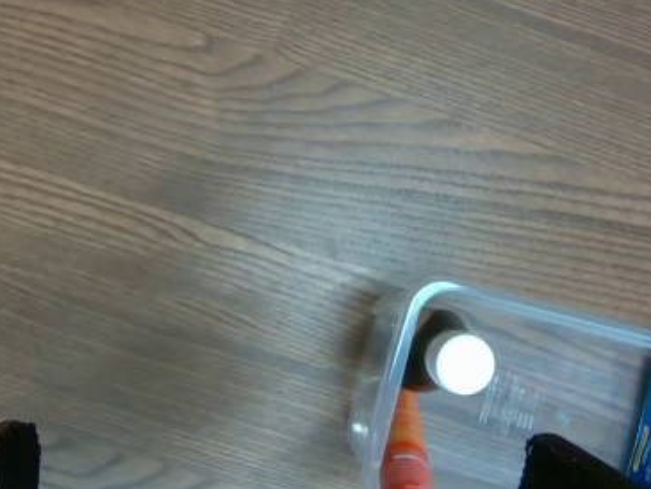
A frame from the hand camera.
Relative to the jaws, the side-to-side position of the bottle @ (448, 356) is 8 cm right.
Relative to the jaws, the side-to-side position of the container @ (564, 389) is 20 cm right.
The forward distance from the fingertips along the tool axis to the container @ (564, 389) is 25 cm.
